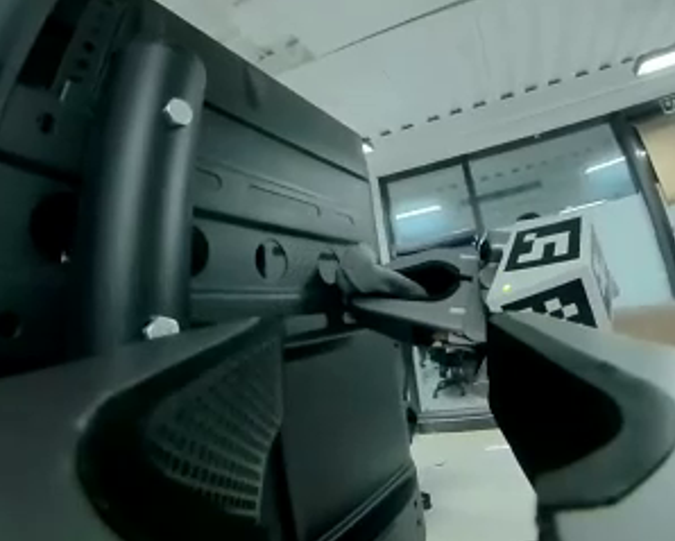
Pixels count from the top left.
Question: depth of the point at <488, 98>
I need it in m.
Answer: 2.641 m.

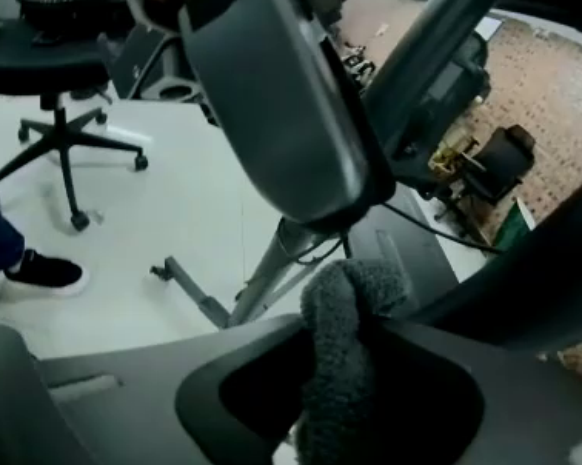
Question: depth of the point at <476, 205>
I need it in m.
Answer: 2.073 m.

